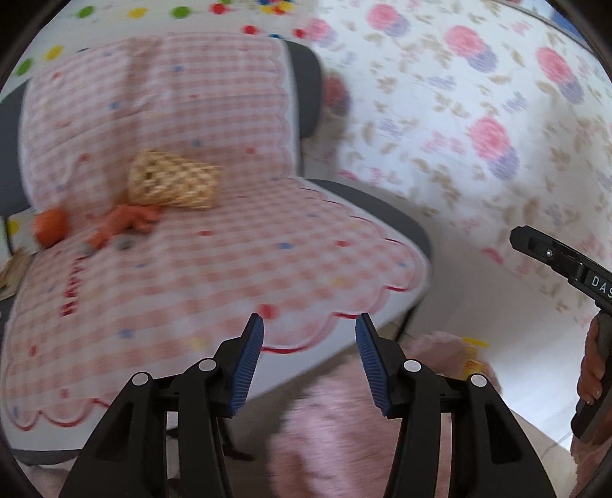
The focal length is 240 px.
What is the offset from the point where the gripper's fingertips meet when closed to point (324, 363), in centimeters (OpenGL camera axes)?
(1.5, -5.8, -6.8)

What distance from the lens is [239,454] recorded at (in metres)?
0.35

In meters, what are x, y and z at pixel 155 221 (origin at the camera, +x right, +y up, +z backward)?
(-0.212, 0.055, -0.277)

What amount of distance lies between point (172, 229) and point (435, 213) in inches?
24.02

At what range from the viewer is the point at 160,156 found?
0.885 ft

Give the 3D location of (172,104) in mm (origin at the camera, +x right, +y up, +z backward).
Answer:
(-238, 276, -295)

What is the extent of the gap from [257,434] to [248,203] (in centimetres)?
52.7

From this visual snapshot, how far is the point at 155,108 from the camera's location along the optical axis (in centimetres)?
28.0

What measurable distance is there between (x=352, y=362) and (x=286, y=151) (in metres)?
0.45

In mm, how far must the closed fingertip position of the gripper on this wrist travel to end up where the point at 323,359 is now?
88

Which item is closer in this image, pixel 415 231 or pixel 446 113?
pixel 415 231

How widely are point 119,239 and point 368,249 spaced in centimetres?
32.7

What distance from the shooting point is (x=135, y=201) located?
27.3 centimetres

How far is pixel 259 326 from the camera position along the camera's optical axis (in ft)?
0.37

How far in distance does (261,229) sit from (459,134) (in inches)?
20.84

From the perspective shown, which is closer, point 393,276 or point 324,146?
point 393,276

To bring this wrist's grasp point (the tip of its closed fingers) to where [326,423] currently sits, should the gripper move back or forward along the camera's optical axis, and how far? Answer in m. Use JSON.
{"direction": "forward", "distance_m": 0.023}

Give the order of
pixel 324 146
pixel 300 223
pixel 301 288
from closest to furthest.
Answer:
pixel 301 288 → pixel 300 223 → pixel 324 146

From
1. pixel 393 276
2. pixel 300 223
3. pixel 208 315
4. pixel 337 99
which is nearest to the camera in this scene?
pixel 208 315

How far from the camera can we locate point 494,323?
0.52 metres

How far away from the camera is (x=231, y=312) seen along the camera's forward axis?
190 mm

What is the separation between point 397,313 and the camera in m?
0.26

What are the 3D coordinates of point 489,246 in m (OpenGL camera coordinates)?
(0.473, 0.039, -0.481)

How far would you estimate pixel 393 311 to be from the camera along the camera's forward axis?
25.1cm

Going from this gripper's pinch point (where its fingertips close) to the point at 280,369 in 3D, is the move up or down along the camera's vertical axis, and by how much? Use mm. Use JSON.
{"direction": "down", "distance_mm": 55}

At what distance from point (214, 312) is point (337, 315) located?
0.372ft

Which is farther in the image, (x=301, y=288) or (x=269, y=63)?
(x=269, y=63)
